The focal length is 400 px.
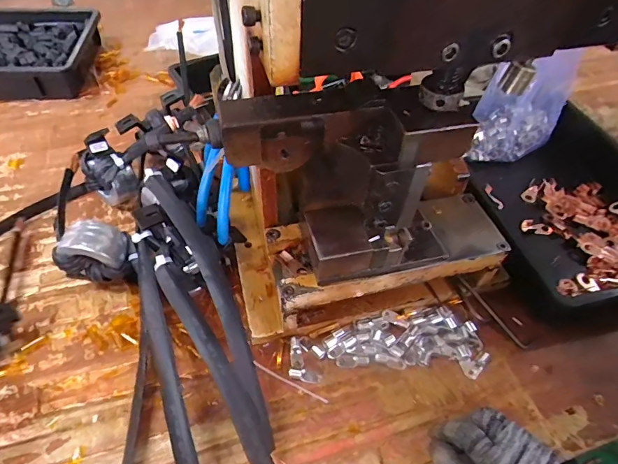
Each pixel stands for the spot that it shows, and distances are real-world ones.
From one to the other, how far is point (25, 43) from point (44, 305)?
1.973ft

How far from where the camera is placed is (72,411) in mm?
371

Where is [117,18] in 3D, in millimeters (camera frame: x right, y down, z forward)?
(-440, -490, 915)

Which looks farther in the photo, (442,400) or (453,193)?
(453,193)

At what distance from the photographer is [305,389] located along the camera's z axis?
39.0 cm

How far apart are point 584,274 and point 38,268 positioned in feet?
2.125

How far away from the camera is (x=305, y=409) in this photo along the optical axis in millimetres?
380

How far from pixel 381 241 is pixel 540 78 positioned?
45.6 cm

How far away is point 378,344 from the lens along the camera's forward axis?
413mm

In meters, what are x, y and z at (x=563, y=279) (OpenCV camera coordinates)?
(0.301, 0.056, 0.471)

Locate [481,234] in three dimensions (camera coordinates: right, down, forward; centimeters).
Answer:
(18.1, 0.3, 42.0)

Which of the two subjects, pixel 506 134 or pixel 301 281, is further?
pixel 506 134

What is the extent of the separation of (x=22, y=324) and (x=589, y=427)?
0.577m

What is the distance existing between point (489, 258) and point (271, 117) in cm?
26.9

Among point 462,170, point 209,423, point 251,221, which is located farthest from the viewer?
point 251,221

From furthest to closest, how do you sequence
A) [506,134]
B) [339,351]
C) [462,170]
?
[506,134]
[462,170]
[339,351]

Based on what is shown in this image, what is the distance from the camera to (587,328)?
0.433 m

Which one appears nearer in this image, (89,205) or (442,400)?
(442,400)

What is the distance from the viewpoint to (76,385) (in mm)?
387

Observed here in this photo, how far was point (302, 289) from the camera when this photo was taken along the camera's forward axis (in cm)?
36.7

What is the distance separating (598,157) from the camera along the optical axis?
57.1cm

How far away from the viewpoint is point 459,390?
396 millimetres

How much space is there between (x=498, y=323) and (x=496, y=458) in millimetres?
159
